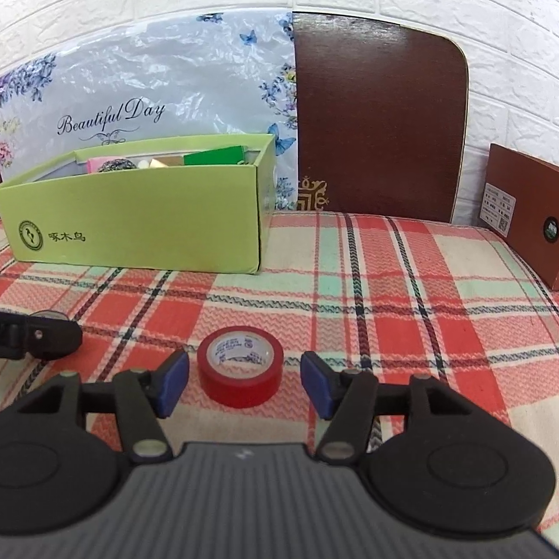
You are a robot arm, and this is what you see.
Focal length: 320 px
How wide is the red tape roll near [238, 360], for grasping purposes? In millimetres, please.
42 mm
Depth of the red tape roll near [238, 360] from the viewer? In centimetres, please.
17.7 cm
